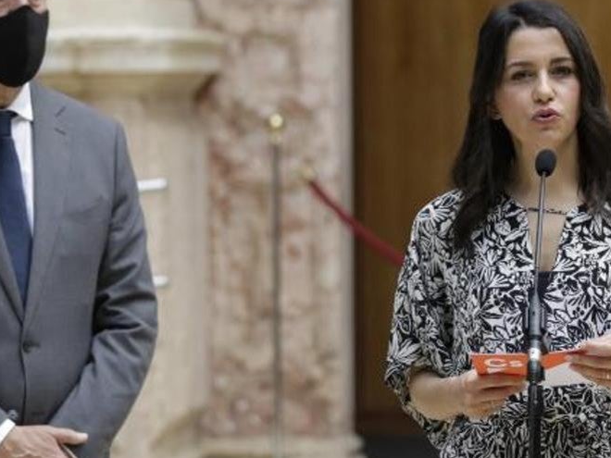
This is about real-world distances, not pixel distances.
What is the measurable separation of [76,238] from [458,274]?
1.05 m

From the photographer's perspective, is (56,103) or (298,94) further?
(298,94)

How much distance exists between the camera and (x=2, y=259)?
30.3ft

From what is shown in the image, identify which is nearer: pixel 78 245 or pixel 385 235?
pixel 78 245

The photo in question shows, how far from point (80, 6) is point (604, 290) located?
31.7ft

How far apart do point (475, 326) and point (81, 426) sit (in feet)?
3.59

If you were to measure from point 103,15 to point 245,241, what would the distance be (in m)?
1.98

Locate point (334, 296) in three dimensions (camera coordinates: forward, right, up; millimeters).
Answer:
(19515, 120, -279)

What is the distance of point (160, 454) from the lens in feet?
60.2

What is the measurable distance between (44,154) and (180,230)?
9.39m

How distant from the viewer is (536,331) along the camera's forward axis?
7.86m

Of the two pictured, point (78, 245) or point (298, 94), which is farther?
point (298, 94)

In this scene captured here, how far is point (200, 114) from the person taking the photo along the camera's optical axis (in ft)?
64.1

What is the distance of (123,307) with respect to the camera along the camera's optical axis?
9.63 metres

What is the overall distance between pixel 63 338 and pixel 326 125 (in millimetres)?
10192

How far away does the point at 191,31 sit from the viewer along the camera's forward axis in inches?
736

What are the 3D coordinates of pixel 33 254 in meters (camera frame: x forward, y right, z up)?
(9.27, -0.53, -0.05)

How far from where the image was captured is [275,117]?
19.0 meters

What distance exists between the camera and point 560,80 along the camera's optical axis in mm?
8523

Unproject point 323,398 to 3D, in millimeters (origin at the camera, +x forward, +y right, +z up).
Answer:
(19686, 75, -706)

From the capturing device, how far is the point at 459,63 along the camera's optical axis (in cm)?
2147
